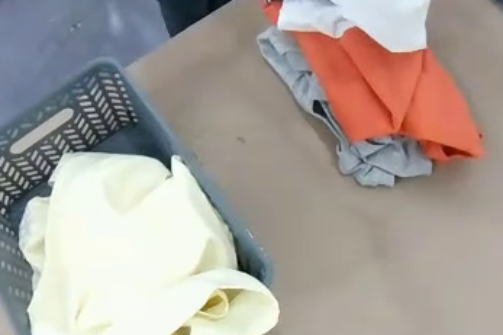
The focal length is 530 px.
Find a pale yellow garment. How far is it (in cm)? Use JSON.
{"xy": [138, 282], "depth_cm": 46.7}
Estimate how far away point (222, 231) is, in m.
0.474
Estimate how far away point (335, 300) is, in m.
0.536
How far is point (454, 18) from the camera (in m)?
0.628
